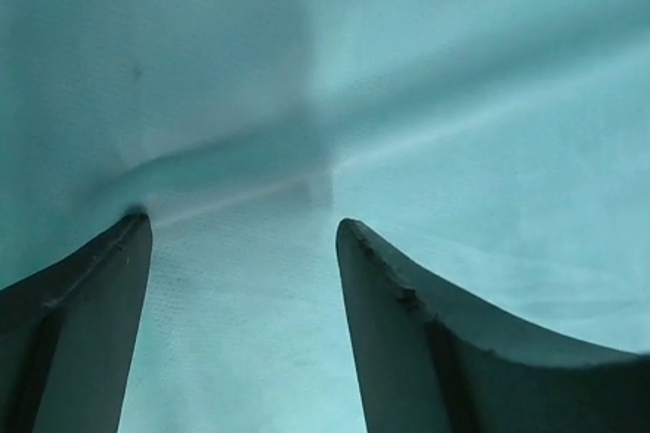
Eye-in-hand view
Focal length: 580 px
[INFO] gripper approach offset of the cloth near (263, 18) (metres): 0.03
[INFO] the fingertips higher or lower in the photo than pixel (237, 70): lower
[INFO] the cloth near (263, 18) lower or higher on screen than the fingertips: higher
